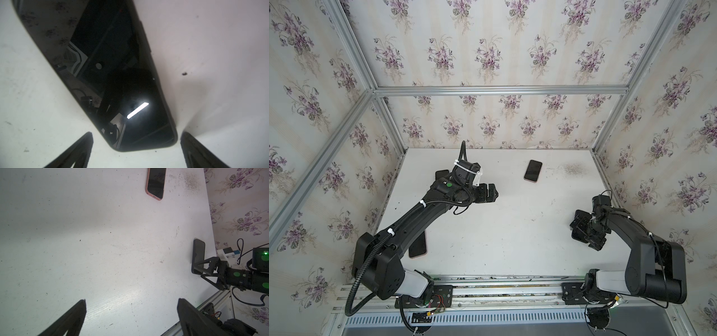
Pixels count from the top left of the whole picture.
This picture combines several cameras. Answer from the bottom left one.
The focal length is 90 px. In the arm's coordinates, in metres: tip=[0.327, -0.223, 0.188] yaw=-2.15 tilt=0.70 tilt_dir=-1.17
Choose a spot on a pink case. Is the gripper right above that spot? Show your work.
Pink case: pixel (155, 182)
Spot straight below the gripper: (103, 277)
Error right in the image ≈ 0.173 m
Error up in the image ≈ 0.308 m
Image right, in the arm's axes = (cos(yaw), sin(yaw)) = (cos(-2.15), sin(-2.15)) = (-0.547, -0.837)
Image up, in the arm's axes = (-sin(yaw), cos(yaw)) = (0.837, -0.547)
Move = error right · image right + error up · image up = 0.173 · (-0.547, -0.837) + 0.308 · (0.837, -0.547) = (0.163, -0.313) m
New position = tip + move = (0.327, -0.223) + (0.163, -0.313) = (0.490, -0.536) m
Distance to move = √(0.163² + (-0.313)²) = 0.353 m
Lined up (within 0.02 m)? 0.353 ≥ 0.02, so no
